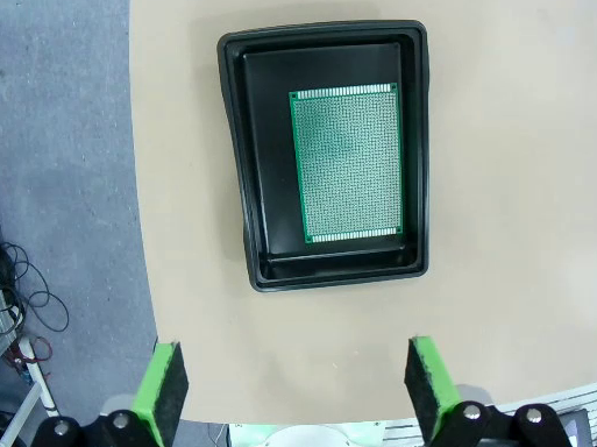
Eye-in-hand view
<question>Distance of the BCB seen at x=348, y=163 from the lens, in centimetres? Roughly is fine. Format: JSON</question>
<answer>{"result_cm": 31}</answer>
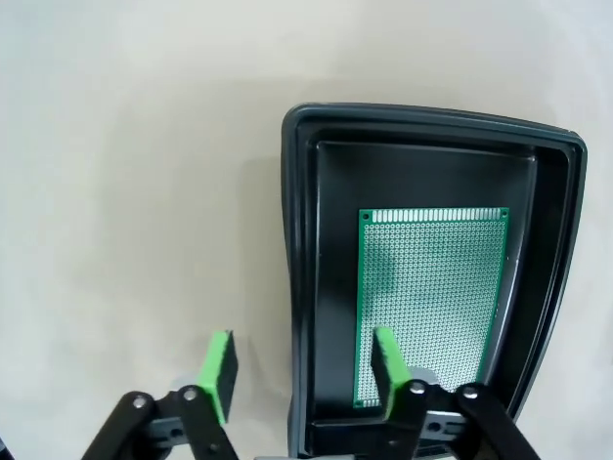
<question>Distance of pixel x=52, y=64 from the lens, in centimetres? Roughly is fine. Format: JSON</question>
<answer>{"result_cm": 14}</answer>
